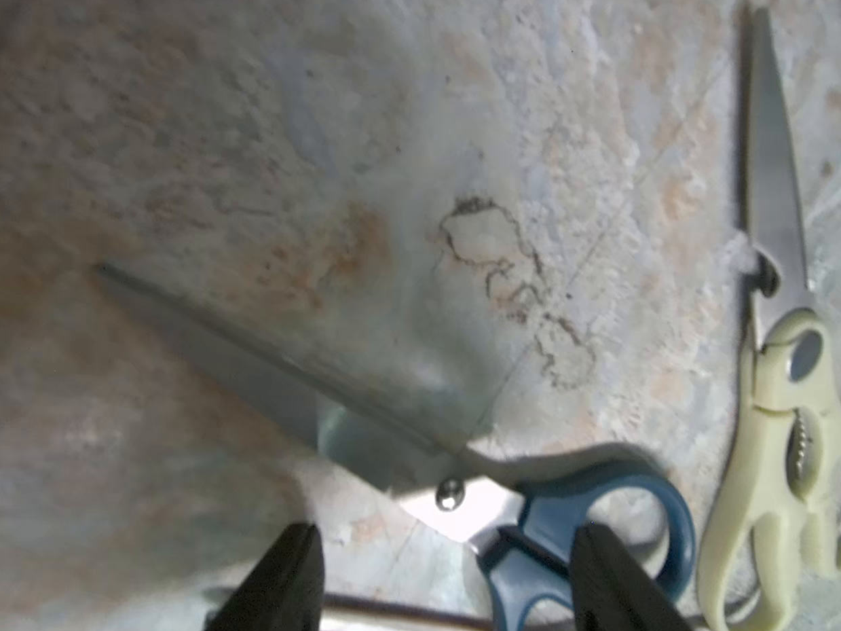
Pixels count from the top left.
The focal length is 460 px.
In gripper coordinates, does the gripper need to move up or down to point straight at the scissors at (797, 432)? down
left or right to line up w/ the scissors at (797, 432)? right
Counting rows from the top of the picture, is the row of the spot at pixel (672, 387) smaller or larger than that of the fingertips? smaller
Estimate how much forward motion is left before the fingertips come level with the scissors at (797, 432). about 5.4 cm
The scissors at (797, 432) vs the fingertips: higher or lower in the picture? higher
